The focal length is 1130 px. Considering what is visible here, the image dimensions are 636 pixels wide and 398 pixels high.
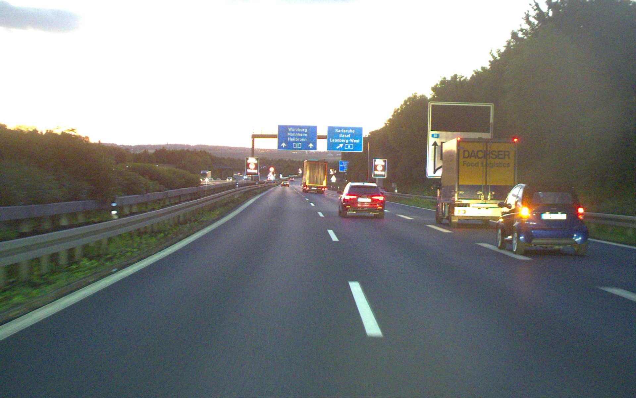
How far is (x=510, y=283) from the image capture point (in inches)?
691

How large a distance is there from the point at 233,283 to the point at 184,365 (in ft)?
25.3

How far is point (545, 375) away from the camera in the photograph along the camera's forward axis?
29.8 ft

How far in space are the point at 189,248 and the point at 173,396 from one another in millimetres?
17530

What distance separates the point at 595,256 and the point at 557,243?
1.15 meters

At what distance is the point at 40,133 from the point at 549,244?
10.3 meters

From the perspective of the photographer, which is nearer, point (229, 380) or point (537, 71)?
point (229, 380)

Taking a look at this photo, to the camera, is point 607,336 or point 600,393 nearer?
point 600,393

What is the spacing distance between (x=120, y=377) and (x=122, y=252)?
1444 centimetres

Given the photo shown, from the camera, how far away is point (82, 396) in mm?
8183

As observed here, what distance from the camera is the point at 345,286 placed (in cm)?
1682

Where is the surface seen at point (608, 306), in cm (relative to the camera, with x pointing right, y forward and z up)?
(376, 1458, -142)

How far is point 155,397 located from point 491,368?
3.00 meters

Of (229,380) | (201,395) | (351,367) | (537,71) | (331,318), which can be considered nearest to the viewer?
(201,395)

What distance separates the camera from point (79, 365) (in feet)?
31.2

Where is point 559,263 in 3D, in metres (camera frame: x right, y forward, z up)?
(4.70, 21.89, -1.31)

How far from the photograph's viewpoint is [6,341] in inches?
428

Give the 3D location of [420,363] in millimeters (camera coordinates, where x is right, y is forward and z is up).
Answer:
(891, 9688, -1422)

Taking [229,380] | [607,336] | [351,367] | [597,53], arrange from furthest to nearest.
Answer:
[597,53]
[607,336]
[351,367]
[229,380]

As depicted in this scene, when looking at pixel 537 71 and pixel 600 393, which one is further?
pixel 537 71

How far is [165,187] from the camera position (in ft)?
102

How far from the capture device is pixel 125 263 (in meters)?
20.4

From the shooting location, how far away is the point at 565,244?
75.4 ft
